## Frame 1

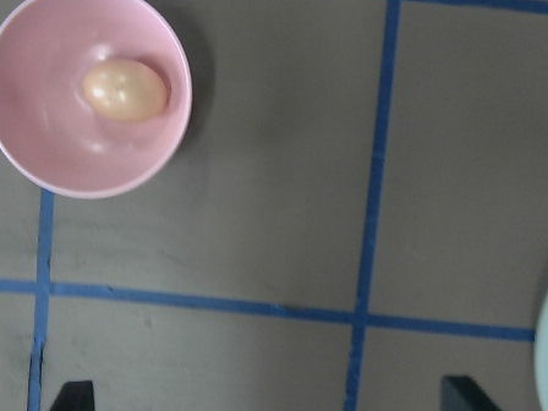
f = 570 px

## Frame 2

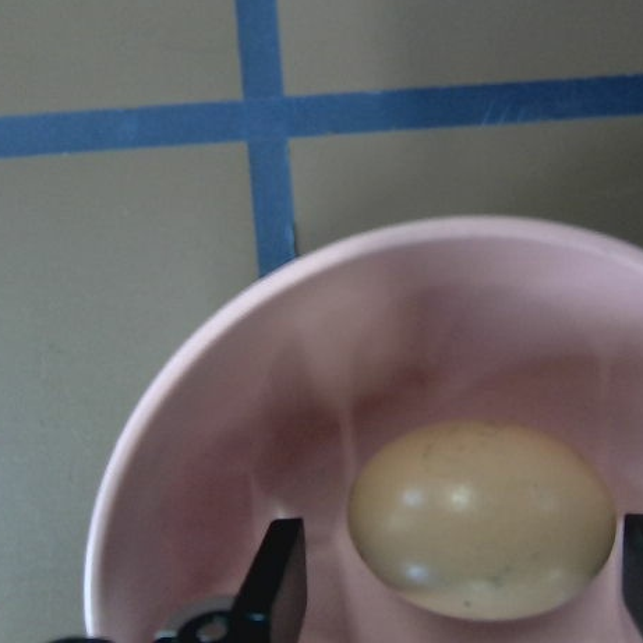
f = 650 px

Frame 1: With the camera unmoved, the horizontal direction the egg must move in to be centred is right.
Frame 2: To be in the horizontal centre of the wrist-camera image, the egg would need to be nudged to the left.
